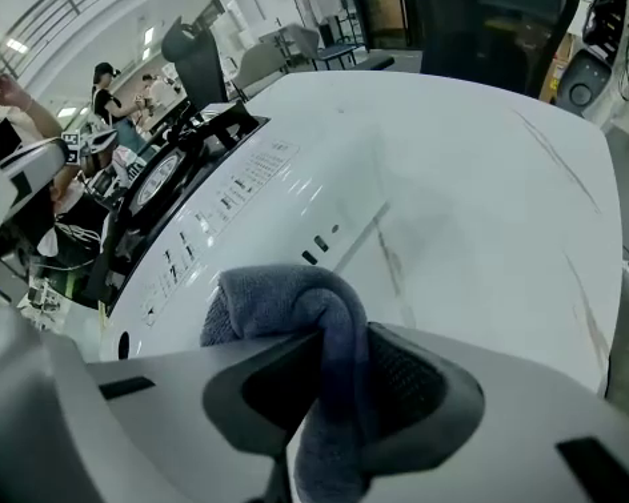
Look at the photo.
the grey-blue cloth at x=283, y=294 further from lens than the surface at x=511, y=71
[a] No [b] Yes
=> a
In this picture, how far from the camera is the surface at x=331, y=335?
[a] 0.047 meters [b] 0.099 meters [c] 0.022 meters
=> b
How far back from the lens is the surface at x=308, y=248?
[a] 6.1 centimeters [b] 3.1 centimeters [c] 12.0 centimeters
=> c
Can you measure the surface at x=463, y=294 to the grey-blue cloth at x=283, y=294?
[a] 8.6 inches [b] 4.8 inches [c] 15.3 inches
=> b
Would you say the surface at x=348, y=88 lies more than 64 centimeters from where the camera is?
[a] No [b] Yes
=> a
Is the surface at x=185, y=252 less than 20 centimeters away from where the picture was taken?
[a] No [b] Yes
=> b
